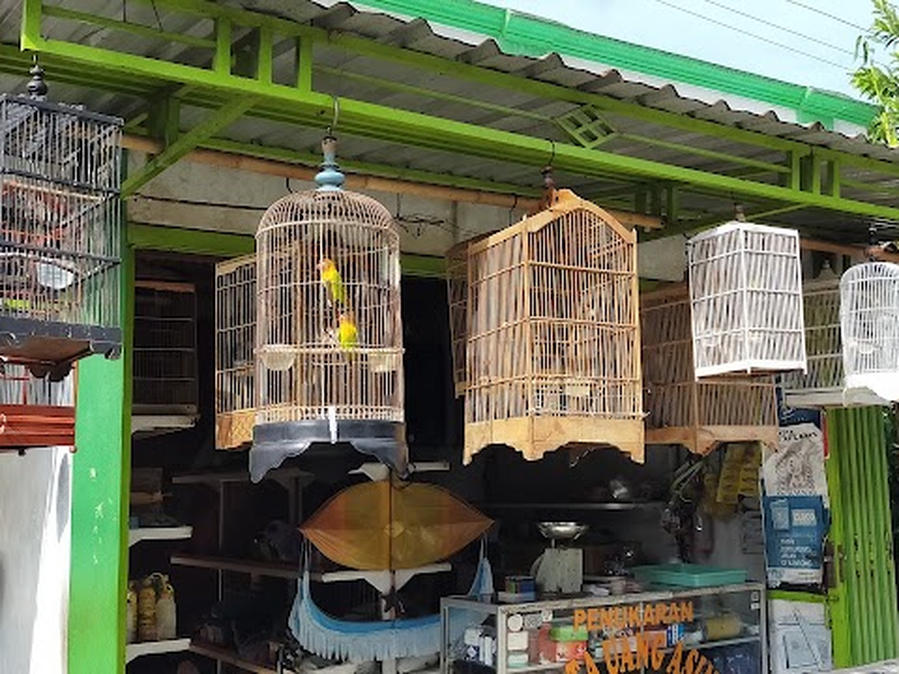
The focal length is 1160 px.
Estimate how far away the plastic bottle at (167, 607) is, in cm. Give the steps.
Edges: (166, 574), (166, 640)
Real size ≈ 32.6 cm
Size in the image = 640 − 574 = 66 px
Depth = focal length × real size ÷ size in the image = 1160 × 32.6 ÷ 66 = 573.0 cm
